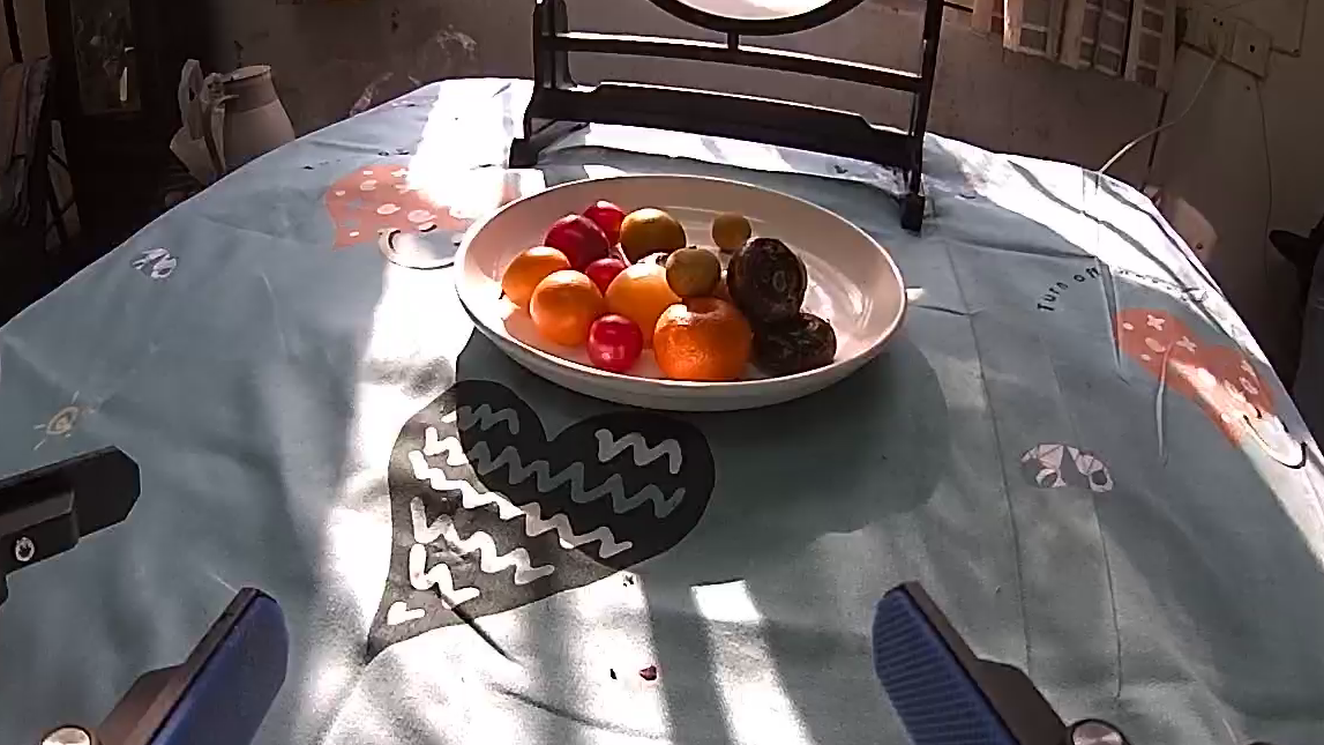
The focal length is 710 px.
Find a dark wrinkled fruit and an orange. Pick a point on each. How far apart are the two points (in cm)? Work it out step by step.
Dark wrinkled fruit: at (764, 270), depth: about 33.0 cm
Orange: at (707, 339), depth: about 31.8 cm
Offset across the image: about 4.6 cm
Depth offset = 33.0 - 31.8 = 1.2 cm
Straight-line distance = sqrt(offset across the image^2 + depth offset^2) = sqrt(4.6^2 + 1.2^2) = 4.8 cm
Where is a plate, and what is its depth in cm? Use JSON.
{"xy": [854, 281], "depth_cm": 41.1}
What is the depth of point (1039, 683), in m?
0.206
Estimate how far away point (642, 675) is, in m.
0.230
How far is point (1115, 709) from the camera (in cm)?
18.5
